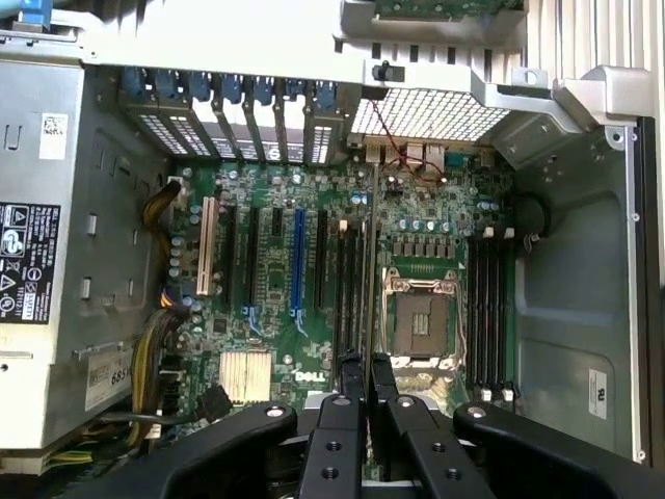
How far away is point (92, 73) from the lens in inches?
9.24

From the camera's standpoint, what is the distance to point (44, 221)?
0.218 metres

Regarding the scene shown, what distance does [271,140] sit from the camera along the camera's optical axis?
32.4 cm

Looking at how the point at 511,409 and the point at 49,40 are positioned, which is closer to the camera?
the point at 49,40

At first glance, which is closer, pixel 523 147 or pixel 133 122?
pixel 133 122

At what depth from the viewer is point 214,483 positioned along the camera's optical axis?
0.085 metres

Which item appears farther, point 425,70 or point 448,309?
point 448,309

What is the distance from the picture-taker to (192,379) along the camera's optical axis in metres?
0.358

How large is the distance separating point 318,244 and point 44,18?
0.797 feet

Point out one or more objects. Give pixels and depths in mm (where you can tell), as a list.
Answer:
- thin green ram stick [369,259]
- perforated grille [430,112]: 301 mm
- green motherboard [271,259]: 373 mm
- open silver CPU socket [422,312]: 377 mm

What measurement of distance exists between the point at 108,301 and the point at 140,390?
6.4 cm

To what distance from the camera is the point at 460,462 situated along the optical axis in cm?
8.0

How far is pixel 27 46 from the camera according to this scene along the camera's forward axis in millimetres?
223

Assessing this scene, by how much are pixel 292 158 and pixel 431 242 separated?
0.150m

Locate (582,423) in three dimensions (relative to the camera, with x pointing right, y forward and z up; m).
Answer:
(0.179, 0.289, -0.121)

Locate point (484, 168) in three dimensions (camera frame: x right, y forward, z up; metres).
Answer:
(0.147, 0.392, 0.082)

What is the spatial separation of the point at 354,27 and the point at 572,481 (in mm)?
424

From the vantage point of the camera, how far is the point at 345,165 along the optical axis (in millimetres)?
386
